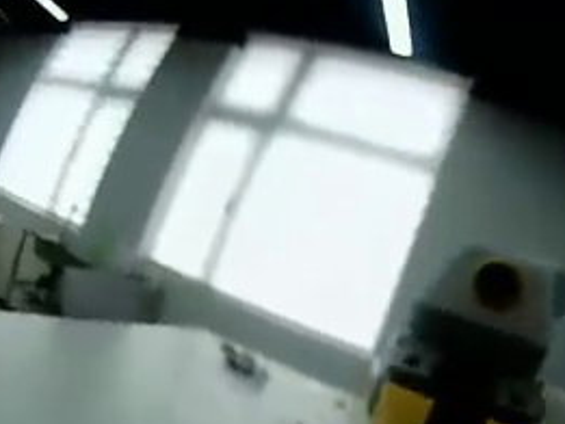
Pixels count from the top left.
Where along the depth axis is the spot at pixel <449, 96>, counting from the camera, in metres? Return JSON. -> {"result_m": 2.65}
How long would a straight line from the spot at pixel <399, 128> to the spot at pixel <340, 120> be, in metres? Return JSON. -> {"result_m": 0.37}
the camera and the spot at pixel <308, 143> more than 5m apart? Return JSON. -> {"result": false}
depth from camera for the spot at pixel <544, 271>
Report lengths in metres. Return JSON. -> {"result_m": 0.22}
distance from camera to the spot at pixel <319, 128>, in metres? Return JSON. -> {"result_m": 2.86}
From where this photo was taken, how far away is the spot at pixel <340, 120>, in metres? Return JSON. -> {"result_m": 2.83}
